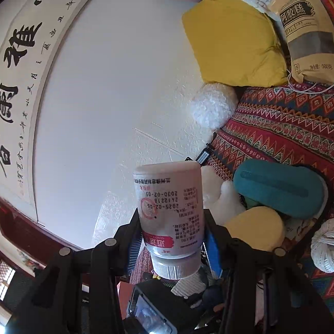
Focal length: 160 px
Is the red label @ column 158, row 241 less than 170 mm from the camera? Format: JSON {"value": true}
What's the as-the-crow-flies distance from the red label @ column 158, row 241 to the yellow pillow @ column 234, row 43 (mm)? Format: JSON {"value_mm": 478}
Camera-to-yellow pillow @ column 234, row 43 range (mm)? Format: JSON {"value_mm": 306}
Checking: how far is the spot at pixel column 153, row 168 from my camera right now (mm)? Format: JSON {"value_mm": 89}
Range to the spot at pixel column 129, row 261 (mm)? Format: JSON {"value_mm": 70}
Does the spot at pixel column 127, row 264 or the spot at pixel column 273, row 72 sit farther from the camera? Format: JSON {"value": "spot at pixel column 273, row 72"}
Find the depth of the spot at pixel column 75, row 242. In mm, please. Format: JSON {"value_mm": 958}
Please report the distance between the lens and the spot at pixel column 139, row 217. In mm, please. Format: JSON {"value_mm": 100}
